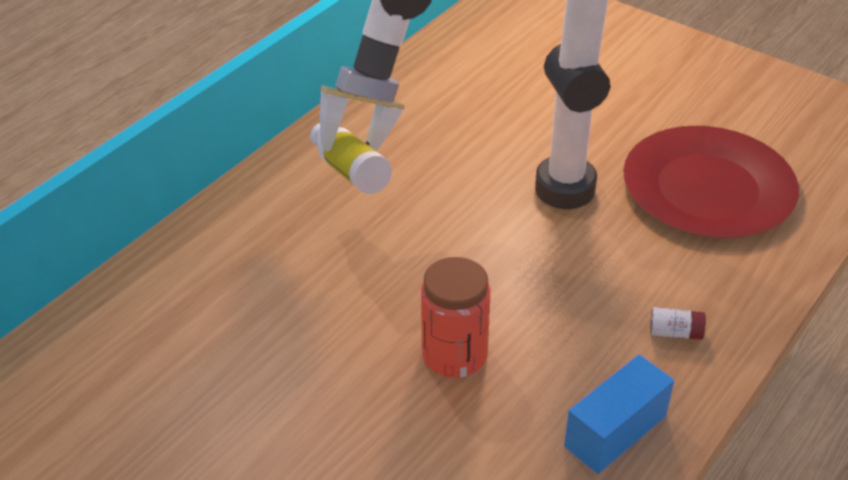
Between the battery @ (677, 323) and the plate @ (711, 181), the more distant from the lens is the plate.
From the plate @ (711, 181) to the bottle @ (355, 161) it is 0.5 m.
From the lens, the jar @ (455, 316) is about 1.2 m away.
